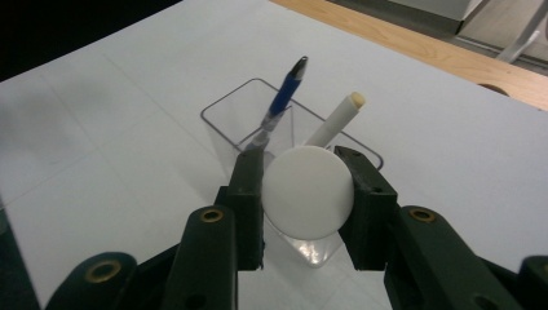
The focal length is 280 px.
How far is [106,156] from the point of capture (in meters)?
0.333

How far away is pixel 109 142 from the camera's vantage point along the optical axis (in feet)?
1.138

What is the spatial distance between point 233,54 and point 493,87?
0.370 metres

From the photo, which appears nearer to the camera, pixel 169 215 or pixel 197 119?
pixel 169 215

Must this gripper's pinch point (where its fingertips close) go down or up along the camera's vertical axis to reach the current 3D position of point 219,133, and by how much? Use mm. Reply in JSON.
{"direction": "up", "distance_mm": 22}

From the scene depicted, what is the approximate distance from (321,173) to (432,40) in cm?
47.6

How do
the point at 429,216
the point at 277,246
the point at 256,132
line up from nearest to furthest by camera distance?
the point at 429,216 → the point at 256,132 → the point at 277,246

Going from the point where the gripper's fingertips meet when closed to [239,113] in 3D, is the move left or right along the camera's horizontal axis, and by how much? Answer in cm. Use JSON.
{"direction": "left", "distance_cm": 3.8}

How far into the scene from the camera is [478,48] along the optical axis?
1.531 metres

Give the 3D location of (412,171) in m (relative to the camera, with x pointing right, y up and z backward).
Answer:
(0.144, -0.017, -0.289)

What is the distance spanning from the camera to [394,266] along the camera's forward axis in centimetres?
7.2

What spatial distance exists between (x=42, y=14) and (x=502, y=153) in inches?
28.99

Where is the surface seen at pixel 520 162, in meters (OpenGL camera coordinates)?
(0.252, -0.008, -0.285)

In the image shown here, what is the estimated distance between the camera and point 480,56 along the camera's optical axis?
0.419m

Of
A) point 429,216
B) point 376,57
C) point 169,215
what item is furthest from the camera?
point 376,57

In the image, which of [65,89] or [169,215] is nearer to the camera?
[169,215]

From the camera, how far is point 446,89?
13.91 inches

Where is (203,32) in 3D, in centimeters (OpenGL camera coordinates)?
(-12.0, 21.0, -48.3)

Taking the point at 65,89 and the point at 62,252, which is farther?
the point at 65,89

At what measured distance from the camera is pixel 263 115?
0.264 meters

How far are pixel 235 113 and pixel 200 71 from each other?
21.1cm

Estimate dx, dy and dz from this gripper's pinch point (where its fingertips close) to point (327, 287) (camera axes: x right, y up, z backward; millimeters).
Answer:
(36, -103, -117)

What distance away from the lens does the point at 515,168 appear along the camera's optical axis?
28.1 cm

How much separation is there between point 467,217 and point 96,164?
0.394 meters

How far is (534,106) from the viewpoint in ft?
1.153

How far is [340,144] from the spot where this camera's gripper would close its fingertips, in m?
0.099

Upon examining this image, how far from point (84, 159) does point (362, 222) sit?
0.358 meters
